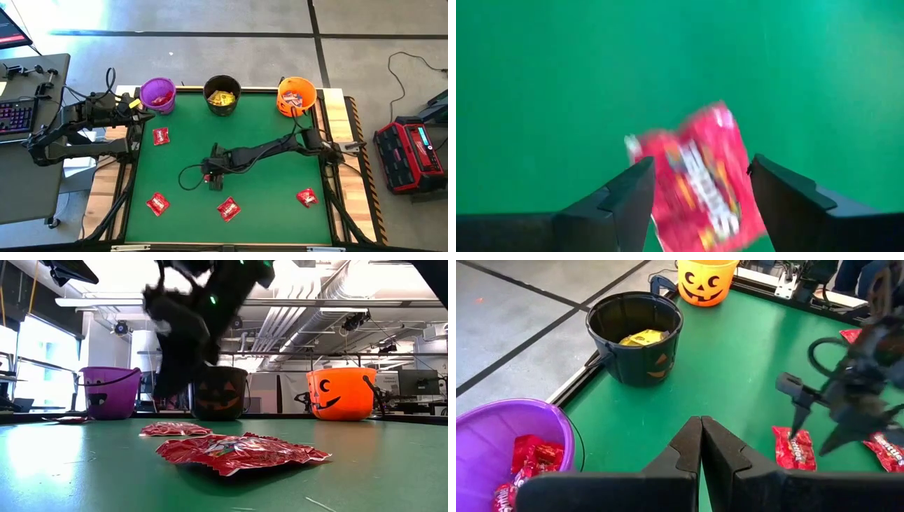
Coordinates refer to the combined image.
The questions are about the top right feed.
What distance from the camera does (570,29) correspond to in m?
0.15

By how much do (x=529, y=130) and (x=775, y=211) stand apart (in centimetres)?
14.8

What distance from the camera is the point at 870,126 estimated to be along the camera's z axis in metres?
0.15

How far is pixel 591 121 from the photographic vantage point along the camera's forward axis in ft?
0.48

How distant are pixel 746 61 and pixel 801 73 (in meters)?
0.04

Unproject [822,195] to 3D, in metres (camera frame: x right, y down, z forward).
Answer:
(0.041, 0.020, 0.066)

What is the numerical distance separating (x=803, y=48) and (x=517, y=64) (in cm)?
19.7

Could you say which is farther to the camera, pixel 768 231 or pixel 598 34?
pixel 598 34

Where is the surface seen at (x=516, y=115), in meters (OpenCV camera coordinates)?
(-0.107, -0.007, 0.144)

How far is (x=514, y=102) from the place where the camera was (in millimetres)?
145

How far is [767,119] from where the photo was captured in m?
0.15

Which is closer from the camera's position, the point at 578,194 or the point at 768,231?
the point at 768,231

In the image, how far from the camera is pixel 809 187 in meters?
0.07

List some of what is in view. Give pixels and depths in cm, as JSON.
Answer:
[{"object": "red packet", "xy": [696, 178], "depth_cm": 13.9}]

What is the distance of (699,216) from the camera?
0.14 meters

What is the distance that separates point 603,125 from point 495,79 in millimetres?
78

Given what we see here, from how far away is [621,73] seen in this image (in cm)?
15.2
